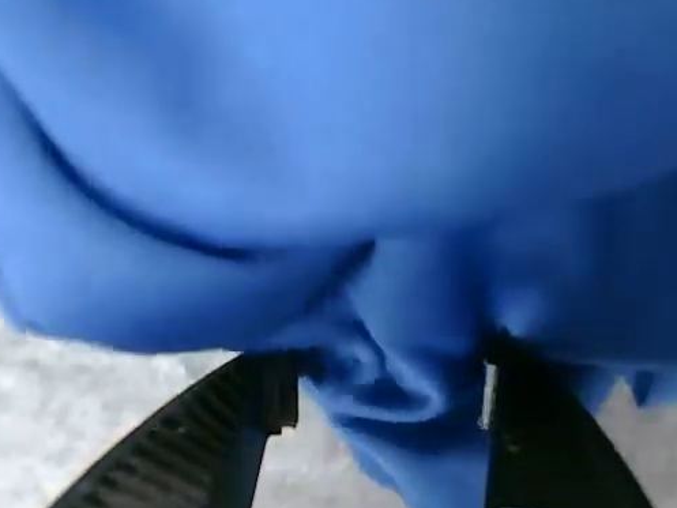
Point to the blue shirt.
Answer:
(345,131)

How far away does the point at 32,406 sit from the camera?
0.15m

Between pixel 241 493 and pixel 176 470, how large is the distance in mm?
16

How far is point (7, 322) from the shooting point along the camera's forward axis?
12.9 centimetres

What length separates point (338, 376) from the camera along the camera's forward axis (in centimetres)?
11.6

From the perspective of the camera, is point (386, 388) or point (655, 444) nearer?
point (386, 388)

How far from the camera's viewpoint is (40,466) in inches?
6.59

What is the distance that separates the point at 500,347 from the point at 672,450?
2.53 inches

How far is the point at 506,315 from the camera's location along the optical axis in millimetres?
100

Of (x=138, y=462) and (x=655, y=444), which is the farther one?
(x=655, y=444)

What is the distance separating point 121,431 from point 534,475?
10.6cm

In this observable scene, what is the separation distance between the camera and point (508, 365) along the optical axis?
11.0 centimetres

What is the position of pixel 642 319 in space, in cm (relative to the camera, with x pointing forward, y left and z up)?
(10.1, -4.8, -1.0)

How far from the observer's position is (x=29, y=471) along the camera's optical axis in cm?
17.0

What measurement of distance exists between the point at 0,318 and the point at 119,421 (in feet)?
0.13

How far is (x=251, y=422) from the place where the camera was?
0.11 metres

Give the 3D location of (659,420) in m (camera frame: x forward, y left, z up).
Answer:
(0.135, -0.068, -0.035)

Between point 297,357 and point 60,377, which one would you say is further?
point 60,377
